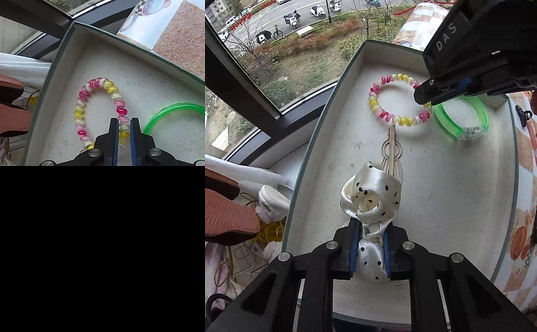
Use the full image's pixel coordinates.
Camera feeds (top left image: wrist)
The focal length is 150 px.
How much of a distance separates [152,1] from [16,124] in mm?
456

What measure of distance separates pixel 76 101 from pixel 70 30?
0.07m

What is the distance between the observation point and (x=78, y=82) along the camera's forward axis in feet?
0.54

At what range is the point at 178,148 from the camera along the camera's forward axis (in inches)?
4.70

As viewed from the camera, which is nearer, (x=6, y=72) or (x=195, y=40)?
(x=195, y=40)

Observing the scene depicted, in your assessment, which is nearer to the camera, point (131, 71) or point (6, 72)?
point (131, 71)

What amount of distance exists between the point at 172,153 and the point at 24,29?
294.0 cm

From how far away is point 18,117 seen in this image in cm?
40.6

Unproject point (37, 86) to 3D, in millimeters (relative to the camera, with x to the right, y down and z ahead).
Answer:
(-302, 14, 661)

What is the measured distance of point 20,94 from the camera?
50.4cm

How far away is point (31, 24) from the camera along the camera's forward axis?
1.591 feet

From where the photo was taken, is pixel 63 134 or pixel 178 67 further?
pixel 63 134

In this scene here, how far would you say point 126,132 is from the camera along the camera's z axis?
12.8 cm

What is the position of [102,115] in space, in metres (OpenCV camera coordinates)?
(0.000, 0.033, 0.151)

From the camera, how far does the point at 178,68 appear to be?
0.318 ft

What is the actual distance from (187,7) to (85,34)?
10.6 cm

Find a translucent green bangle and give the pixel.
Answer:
(191, 129)

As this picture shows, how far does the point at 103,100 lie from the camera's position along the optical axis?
15.1cm
